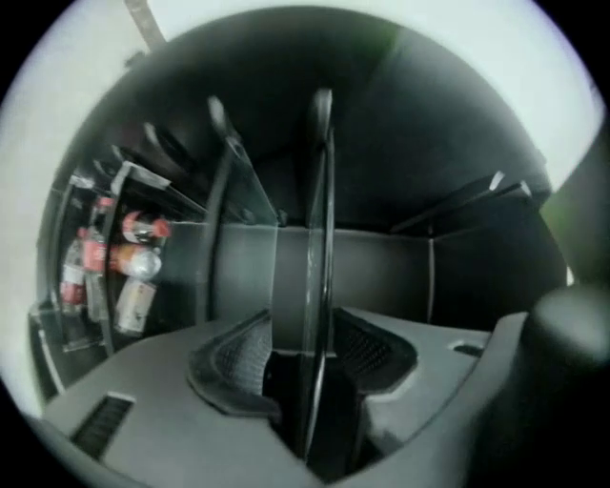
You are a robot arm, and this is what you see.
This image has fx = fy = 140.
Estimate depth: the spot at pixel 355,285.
About 0.281 meters.
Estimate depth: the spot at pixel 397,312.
About 0.269 meters.
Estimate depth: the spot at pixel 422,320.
About 0.263 meters.
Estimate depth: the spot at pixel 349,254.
About 0.290 meters.
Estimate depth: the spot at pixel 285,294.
About 0.288 meters.
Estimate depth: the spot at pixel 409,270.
About 0.283 meters.
